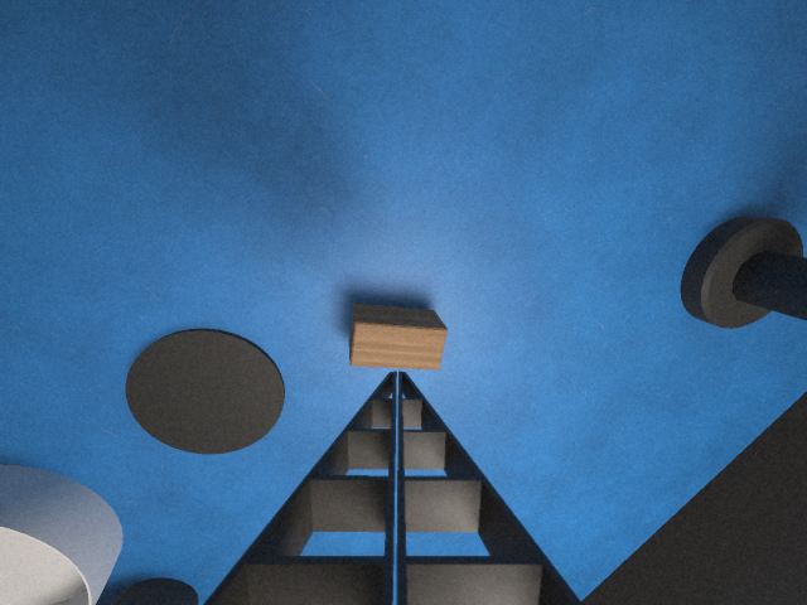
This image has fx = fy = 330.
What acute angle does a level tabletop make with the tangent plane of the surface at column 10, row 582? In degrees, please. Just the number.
0
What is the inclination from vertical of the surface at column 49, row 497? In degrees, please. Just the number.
6
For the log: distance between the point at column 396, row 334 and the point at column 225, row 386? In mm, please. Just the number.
128
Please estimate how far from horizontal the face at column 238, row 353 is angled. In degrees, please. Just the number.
0
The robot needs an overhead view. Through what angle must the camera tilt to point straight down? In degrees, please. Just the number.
22
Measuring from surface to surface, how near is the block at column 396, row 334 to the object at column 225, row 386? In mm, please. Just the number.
53
